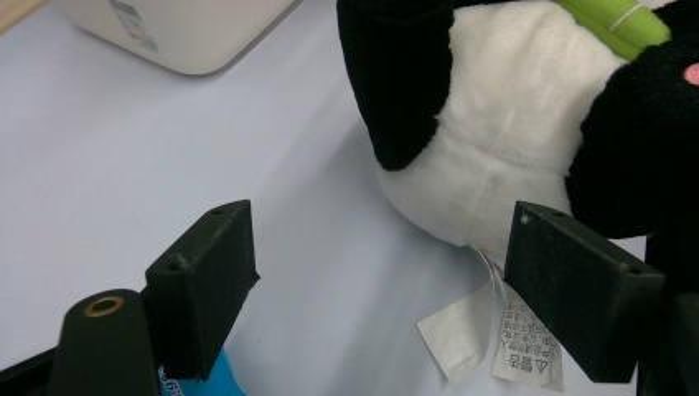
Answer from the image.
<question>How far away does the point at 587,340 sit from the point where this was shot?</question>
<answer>7.4 centimetres</answer>
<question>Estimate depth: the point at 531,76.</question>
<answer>13.4 centimetres</answer>
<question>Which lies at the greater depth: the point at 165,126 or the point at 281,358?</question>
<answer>the point at 165,126</answer>
